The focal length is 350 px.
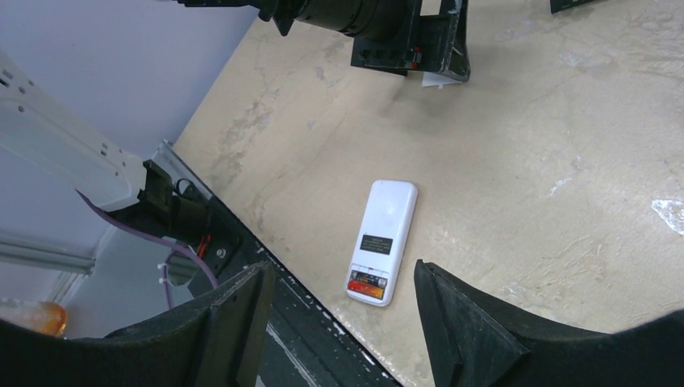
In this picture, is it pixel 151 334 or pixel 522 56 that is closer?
pixel 151 334

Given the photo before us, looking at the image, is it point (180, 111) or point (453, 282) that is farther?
point (180, 111)

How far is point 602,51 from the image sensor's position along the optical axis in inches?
13.01

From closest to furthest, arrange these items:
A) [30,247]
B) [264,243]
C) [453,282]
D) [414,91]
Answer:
[453,282] → [414,91] → [264,243] → [30,247]

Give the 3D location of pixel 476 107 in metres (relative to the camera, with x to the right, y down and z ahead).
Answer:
(0.140, -0.100, 0.383)

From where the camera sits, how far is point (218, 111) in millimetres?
680

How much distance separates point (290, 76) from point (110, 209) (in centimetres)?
33.6

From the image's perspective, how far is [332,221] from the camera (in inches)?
17.15

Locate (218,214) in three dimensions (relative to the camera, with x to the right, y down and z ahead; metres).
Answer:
(-0.206, 0.026, 0.550)

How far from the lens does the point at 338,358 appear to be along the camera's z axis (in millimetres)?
367

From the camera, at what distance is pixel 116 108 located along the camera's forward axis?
0.662 m

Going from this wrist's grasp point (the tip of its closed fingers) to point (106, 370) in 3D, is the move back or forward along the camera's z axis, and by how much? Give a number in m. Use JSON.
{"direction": "back", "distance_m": 0.100}

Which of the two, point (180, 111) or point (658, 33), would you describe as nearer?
point (658, 33)

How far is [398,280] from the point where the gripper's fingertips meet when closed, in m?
0.230

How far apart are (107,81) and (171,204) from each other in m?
0.321

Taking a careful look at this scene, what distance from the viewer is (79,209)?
0.695m

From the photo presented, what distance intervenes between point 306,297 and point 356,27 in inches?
11.63

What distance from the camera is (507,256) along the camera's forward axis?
1.035ft

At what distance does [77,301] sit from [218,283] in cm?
44.0

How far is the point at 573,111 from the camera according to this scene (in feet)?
1.071

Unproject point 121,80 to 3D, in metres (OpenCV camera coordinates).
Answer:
(-0.425, -0.221, 0.647)

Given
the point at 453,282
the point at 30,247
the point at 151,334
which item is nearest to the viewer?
the point at 151,334

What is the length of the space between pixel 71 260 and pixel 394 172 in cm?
70.1

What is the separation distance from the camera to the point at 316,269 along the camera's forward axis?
0.424 m

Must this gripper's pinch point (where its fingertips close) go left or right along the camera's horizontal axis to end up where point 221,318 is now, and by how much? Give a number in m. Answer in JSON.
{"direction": "left", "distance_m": 0.029}

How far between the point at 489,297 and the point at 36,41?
0.756 m

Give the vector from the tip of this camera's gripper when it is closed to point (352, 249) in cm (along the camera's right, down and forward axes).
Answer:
(0.6, 3.3, 25.9)
